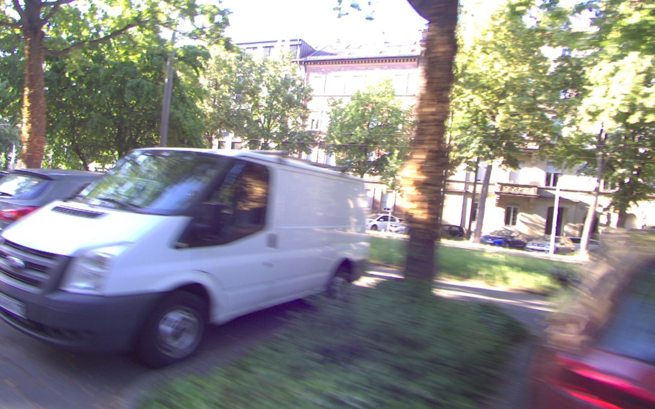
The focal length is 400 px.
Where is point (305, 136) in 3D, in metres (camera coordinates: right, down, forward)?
(-1.85, -5.45, 33.05)

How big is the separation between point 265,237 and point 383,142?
27071 mm

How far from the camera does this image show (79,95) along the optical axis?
17016mm

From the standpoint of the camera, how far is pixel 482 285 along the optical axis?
8732 millimetres

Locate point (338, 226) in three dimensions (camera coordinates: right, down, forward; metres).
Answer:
(0.16, 0.30, 5.63)

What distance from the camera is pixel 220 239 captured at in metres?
3.52

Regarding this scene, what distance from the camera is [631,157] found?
26.0m

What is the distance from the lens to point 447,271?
9.40 m

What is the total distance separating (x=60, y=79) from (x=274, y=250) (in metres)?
15.7

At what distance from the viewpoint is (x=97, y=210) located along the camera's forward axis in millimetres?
3328

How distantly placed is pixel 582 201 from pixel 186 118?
110 feet

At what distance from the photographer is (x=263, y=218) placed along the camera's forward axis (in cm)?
432

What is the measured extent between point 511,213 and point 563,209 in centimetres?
452

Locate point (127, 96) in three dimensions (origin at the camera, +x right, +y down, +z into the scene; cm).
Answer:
(-765, -397, 1496)

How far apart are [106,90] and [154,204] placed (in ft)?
47.0

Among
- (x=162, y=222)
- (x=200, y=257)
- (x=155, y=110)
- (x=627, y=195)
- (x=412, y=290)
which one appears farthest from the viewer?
(x=627, y=195)

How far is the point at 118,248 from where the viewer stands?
297cm

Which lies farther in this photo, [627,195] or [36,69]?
[627,195]

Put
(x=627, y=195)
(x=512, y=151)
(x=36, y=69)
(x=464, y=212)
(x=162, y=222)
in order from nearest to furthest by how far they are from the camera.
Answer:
(x=162, y=222), (x=36, y=69), (x=512, y=151), (x=627, y=195), (x=464, y=212)

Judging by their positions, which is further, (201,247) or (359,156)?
(359,156)

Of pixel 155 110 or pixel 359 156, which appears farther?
pixel 359 156

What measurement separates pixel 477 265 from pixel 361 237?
14.7 ft

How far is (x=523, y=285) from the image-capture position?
8582mm
